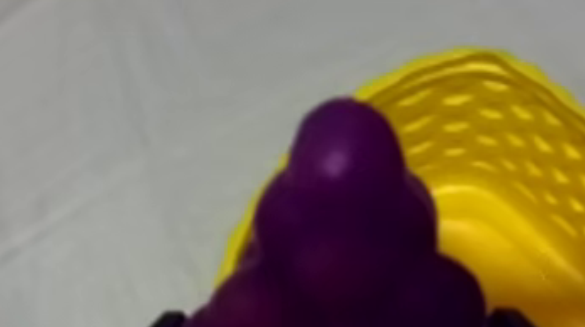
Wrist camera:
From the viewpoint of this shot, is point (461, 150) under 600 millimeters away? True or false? True.
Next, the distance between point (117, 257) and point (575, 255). They're about 275 millimeters apart.
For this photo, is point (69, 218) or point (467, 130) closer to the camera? That's point (467, 130).
